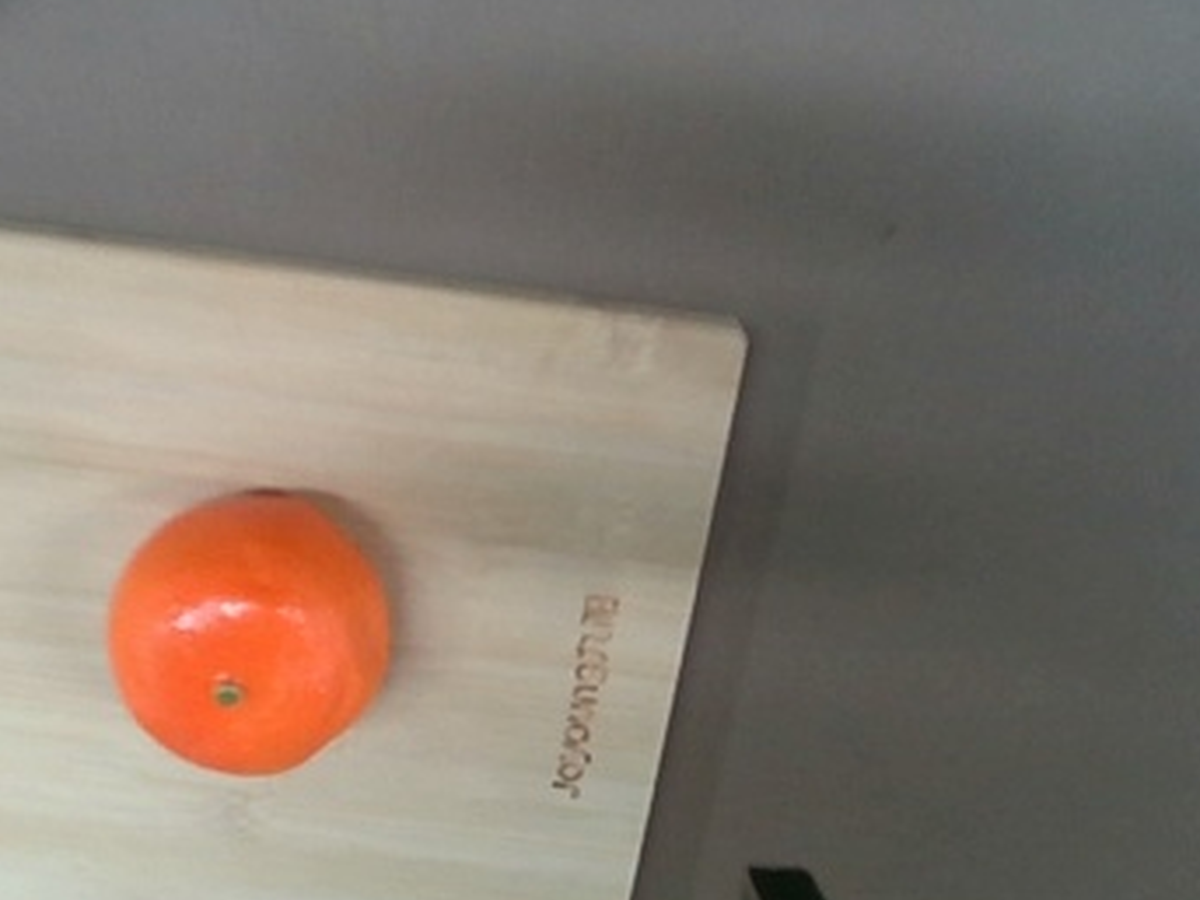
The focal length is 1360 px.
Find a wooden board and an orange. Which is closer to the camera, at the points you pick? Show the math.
Wooden board: pixel (33, 393), depth ≈ 38.6 cm
Orange: pixel (250, 625), depth ≈ 34.9 cm
Depths: 34.9 < 38.6
Closer: orange
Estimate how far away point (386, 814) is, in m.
0.428
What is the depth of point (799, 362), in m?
0.388
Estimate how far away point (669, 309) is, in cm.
38.4
